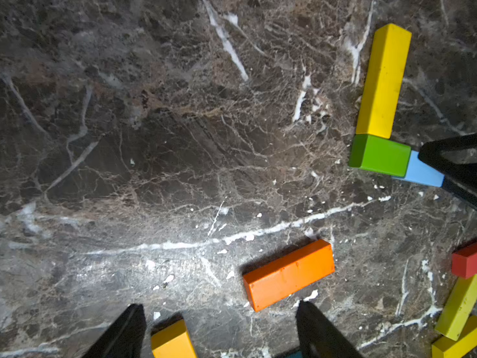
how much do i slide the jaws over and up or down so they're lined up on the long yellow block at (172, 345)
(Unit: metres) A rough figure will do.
0.04 m to the left and 0.09 m down in the gripper's frame.

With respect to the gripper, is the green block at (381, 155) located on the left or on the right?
My answer: right.

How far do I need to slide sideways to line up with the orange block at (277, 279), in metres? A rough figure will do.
That's 0.05 m to the right.

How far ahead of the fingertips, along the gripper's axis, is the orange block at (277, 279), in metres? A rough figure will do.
Looks like 0.08 m.

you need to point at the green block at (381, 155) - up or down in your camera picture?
Direction: up.

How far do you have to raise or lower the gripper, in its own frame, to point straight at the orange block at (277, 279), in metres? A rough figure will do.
For the arm to point straight at the orange block at (277, 279), its up/down shift in the gripper's frame is 0.07 m down.

